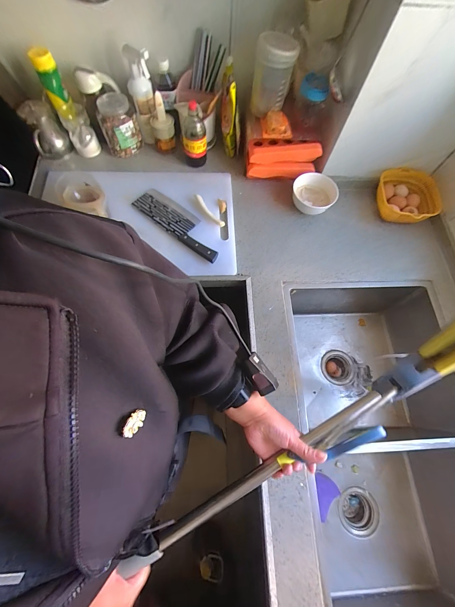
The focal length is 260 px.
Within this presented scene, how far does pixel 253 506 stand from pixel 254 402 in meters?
0.927

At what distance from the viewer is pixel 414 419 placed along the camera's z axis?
31.27 inches

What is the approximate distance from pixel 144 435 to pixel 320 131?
2.686 ft

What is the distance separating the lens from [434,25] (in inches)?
19.23

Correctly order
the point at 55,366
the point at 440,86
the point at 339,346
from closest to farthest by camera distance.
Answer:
1. the point at 55,366
2. the point at 440,86
3. the point at 339,346

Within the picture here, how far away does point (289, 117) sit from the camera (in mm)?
731

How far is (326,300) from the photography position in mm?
802

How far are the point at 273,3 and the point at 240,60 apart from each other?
0.424 ft

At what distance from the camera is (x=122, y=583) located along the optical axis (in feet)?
1.278

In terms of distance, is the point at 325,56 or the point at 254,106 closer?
the point at 325,56

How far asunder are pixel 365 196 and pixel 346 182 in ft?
0.242

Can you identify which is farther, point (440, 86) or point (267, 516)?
point (440, 86)

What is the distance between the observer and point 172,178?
809 mm

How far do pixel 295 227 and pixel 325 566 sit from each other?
872 millimetres

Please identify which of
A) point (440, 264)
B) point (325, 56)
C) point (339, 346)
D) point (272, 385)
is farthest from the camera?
point (339, 346)

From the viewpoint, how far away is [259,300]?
0.684 metres

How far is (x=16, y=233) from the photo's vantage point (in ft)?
0.500

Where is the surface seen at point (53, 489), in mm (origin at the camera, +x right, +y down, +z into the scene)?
(-95, 101, 143)

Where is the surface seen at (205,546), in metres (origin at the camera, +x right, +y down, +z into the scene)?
(-0.083, 0.933, 1.008)

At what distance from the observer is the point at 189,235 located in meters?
0.723

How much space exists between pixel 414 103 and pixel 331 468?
0.942 meters

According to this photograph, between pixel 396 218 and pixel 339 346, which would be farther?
pixel 339 346

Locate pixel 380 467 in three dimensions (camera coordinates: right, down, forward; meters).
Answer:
(0.423, 0.454, 0.727)
